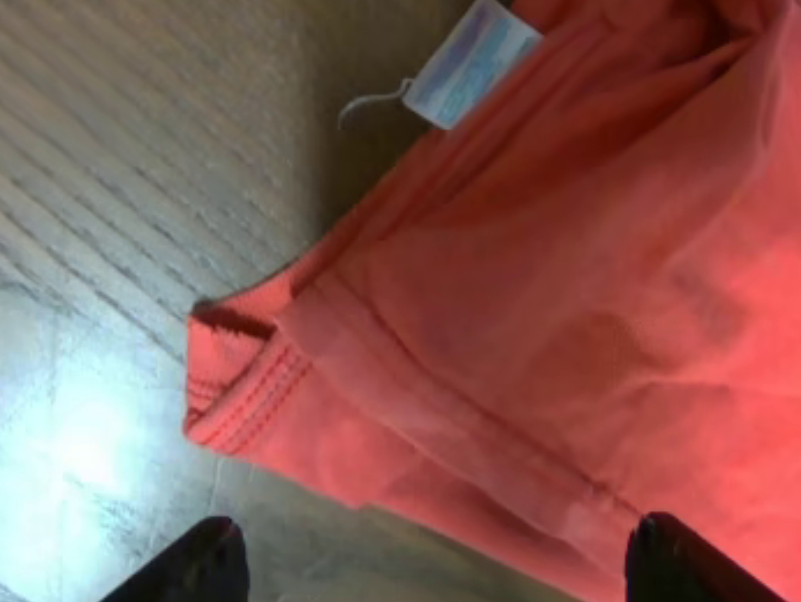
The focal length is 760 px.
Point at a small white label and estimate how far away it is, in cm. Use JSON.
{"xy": [491, 40], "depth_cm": 18.5}
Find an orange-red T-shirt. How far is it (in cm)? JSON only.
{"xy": [656, 306], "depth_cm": 19.0}
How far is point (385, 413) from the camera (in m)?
0.180
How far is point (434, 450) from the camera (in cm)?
18.6
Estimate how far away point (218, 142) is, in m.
0.180
